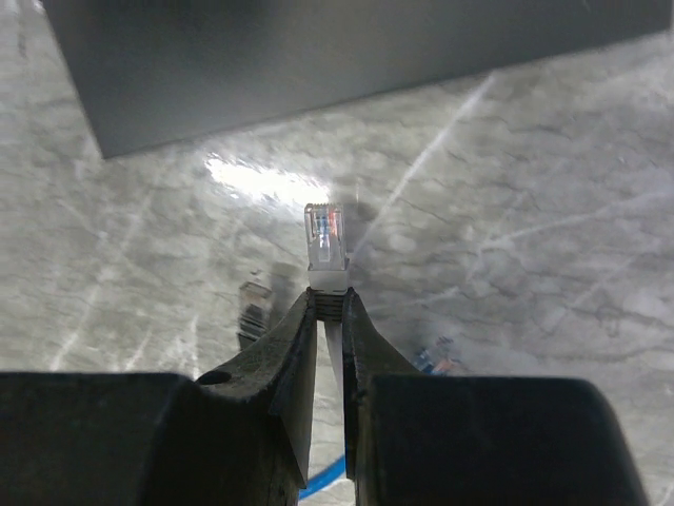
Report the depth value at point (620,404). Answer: 157 millimetres.
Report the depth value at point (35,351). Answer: 205 millimetres.
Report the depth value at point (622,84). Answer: 120 millimetres.
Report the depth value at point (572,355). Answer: 154 millimetres.
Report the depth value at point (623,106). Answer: 122 millimetres.
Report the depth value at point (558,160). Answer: 131 millimetres.
